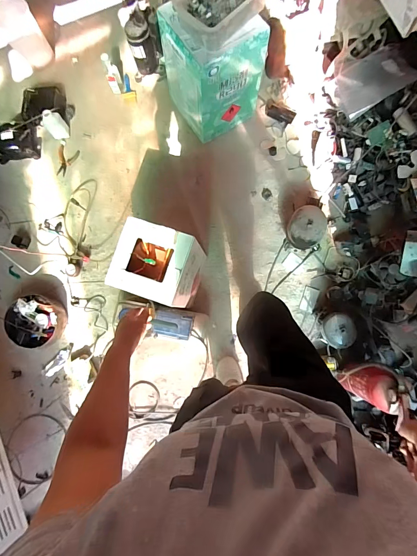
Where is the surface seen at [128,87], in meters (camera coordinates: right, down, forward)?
(-0.416, -0.992, 1.617)

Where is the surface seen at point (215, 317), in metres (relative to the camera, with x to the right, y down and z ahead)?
(0.031, 0.179, 1.408)

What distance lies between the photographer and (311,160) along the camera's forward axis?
146.3cm

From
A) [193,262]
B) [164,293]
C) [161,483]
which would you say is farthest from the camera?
[193,262]

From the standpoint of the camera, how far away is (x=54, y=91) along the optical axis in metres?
1.568

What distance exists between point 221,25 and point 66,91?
0.979 metres

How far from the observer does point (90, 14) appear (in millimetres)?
1696

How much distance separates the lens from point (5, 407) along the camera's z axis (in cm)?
138.6

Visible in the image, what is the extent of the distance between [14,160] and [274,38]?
1.353 meters

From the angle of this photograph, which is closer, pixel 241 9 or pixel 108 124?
pixel 241 9

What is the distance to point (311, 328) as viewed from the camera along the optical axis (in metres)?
1.372

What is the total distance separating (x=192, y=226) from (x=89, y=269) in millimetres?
531

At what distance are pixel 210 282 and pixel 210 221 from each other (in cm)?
29.9

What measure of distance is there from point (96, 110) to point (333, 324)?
155.0 cm

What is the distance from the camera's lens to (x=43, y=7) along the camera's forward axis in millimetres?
1720

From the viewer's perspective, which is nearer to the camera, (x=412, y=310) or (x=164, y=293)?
(x=164, y=293)

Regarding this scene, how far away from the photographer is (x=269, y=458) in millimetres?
260

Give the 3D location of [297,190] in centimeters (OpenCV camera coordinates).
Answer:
(42.0, -41.1, 146.2)

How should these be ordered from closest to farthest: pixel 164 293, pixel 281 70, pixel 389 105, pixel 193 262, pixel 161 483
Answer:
pixel 161 483 < pixel 164 293 < pixel 193 262 < pixel 389 105 < pixel 281 70

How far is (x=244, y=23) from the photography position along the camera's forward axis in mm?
1100

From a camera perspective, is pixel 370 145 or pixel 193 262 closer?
pixel 193 262

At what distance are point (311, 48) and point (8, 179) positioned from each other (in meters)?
1.569

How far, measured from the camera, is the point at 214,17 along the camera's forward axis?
1.062m
